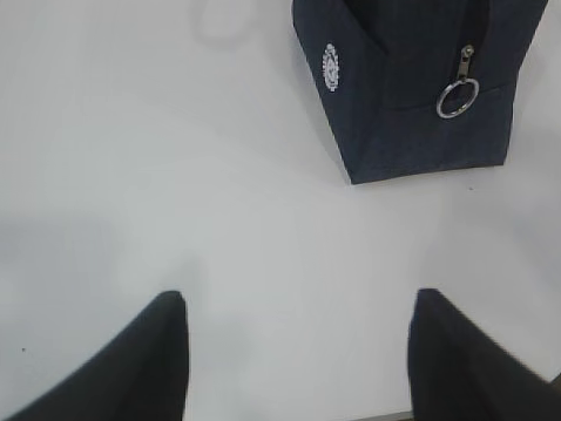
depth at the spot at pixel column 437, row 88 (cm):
38
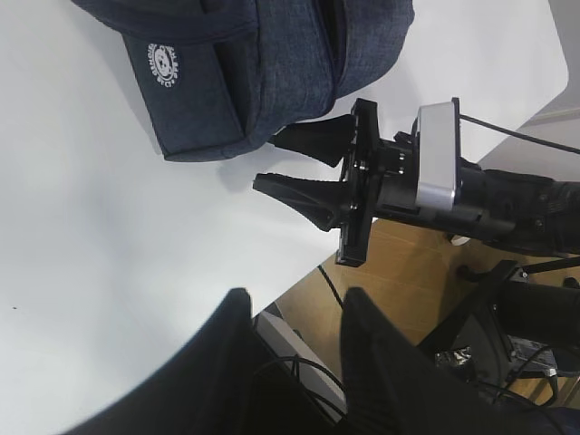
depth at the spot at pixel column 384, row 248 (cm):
152
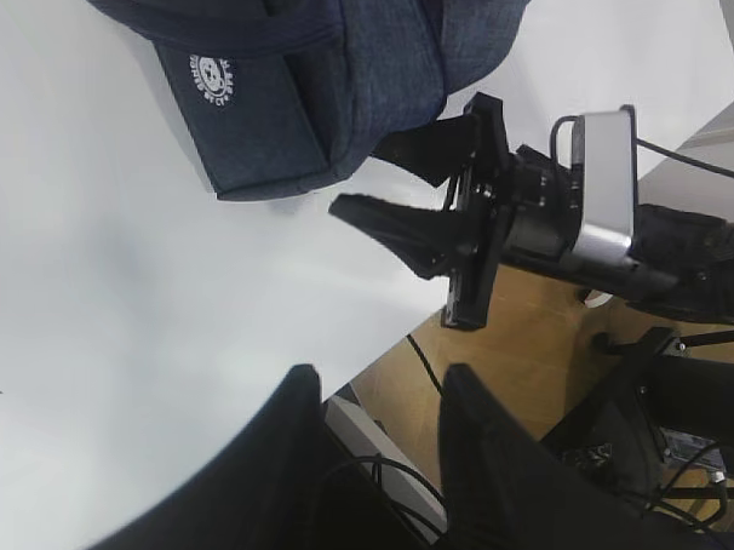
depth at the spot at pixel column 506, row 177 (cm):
29
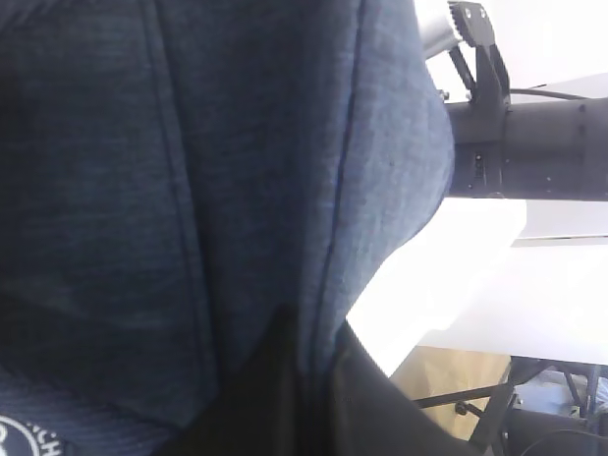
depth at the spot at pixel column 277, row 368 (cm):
9
